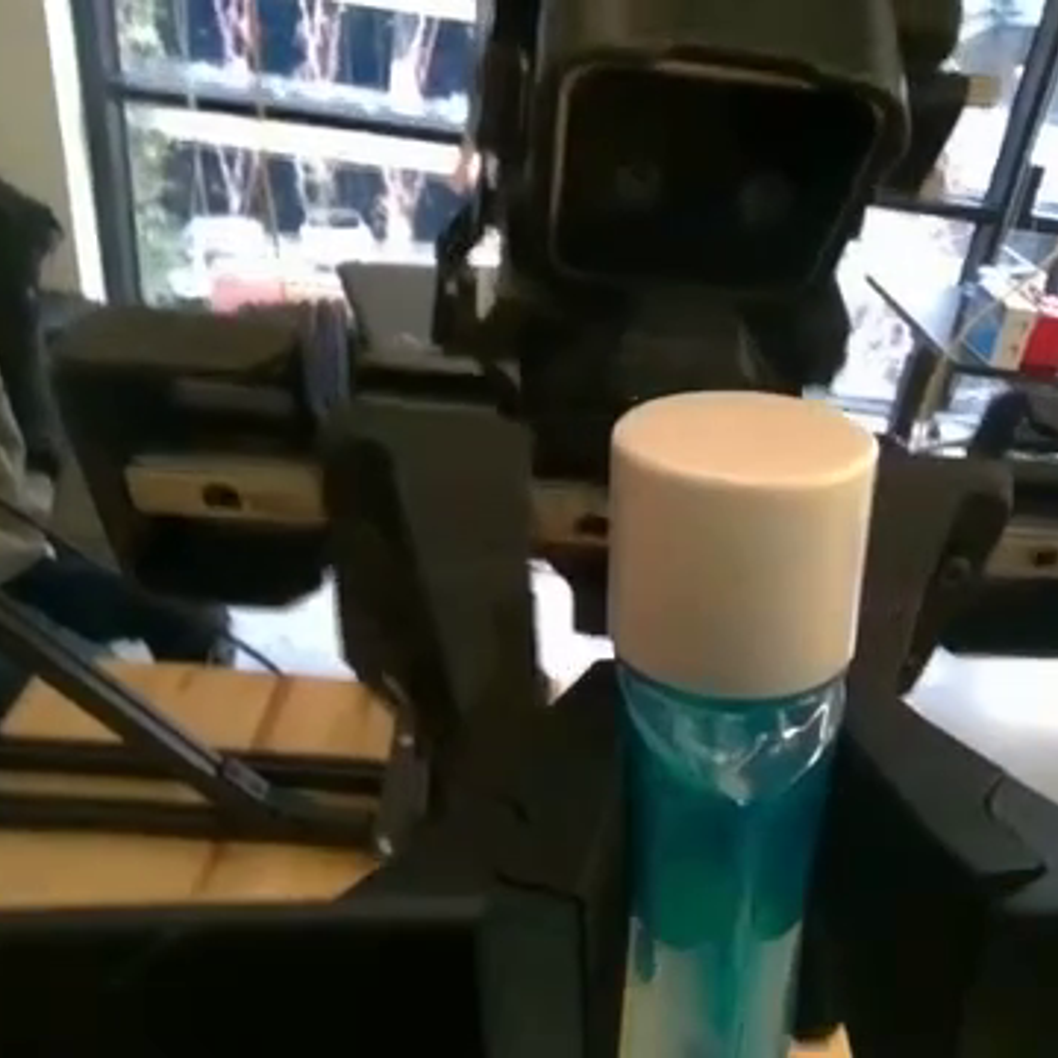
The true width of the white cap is 21 mm.
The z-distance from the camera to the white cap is 72 mm.
